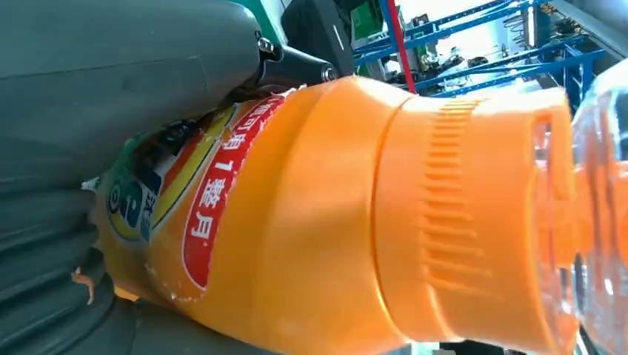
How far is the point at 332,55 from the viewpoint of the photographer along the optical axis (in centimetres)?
87.3

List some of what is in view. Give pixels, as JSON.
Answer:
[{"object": "bottle", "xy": [355, 214]}]
